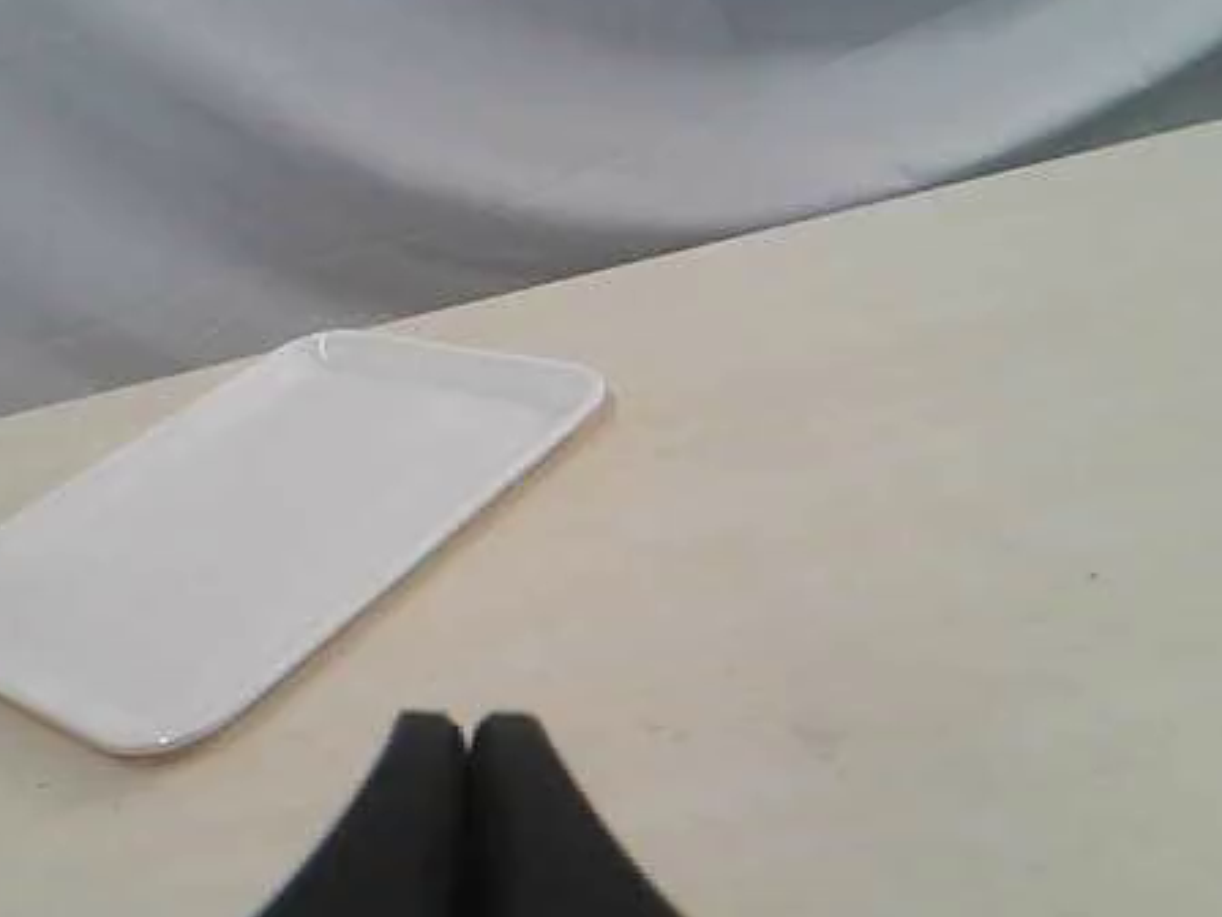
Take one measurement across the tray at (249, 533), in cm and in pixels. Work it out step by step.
Physical span ≈ 26.0 cm
Edges: (0, 697), (527, 356)
Apparent span = √((527 − 0)² + (697 − 356)²) = 628 px
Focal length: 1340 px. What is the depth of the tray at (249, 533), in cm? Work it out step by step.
Distance = focal length × physical span ÷ apparent span = 1340 × 26.0 ÷ 628 = 55.5 cm
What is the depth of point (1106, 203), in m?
0.61
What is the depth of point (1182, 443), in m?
0.45
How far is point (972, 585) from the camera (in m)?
0.41
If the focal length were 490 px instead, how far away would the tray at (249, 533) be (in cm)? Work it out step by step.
Distance = focal length × physical span ÷ apparent span = 490 × 26.0 ÷ 628 = 20.3 cm
